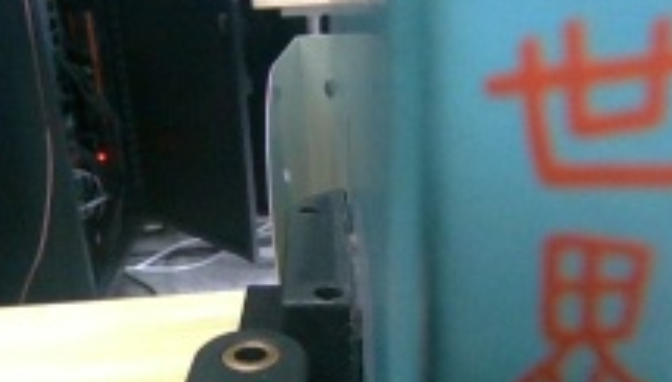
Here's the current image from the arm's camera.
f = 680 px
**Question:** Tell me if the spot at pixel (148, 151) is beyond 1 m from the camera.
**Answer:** yes

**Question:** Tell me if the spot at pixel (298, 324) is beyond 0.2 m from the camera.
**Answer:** no

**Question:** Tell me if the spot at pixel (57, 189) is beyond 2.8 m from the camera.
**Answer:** no

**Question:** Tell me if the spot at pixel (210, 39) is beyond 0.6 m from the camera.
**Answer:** yes

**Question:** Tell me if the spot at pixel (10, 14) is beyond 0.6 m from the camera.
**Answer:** yes

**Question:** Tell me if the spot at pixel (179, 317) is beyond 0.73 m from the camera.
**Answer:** no

